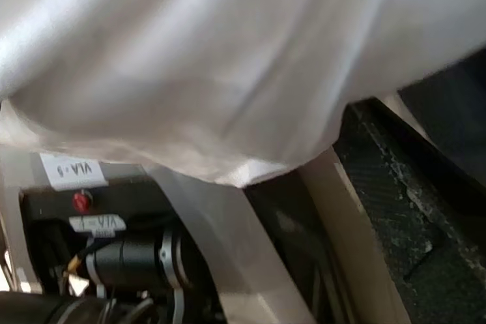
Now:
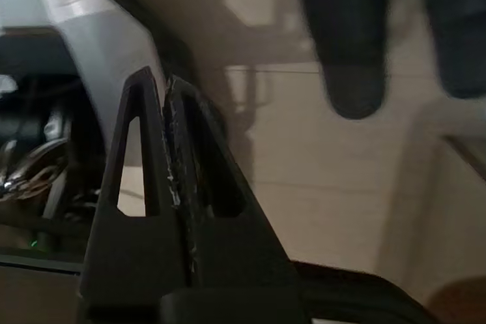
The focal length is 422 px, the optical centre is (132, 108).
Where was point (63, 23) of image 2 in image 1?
[153, 172]
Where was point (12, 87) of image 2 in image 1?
[123, 225]
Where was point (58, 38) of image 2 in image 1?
[152, 182]
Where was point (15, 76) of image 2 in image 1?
[123, 216]
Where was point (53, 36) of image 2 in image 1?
[148, 182]
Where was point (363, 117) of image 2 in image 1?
out of view
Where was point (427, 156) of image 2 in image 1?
out of view
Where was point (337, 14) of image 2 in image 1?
[442, 103]
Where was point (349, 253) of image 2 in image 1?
out of view
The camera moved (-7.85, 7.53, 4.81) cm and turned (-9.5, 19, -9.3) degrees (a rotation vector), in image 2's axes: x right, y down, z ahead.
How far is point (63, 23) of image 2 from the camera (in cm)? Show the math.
In image 1: (153, 172)
Lens distortion: small
Without the rotation = (153, 172) rotated by (9.5, -19, 9.3) degrees = (5, 93)
Disparity in y = 93 − 23 = 70 px
Pixels from centre = 93 − 108 = -15 px
Depth = (focal length × move down − pixels from centre × move ahead) / disparity = (422 × 7.53 − (-15) × 4.81) / 70 = (3177.66 − (-72.15)) / 70 = 3249.81 / 70 = 46.4 cm
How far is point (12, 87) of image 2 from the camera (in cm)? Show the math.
In image 1: (123, 225)
Lens distortion: small
Without the rotation = (123, 225) rotated by (9.5, -19, 9.3) degrees = (-35, 143)
Disparity in y = 143 − 87 = 56 px
Pixels from centre = 143 − 108 = 35 px
Depth = (focal length × move down − pixels from centre × move ahead) / disparity = (422 × 7.53 − 35 × 4.81) / 56 = (3177.66 − 168.35) / 56 = 3009.31 / 56 = 53.7 cm
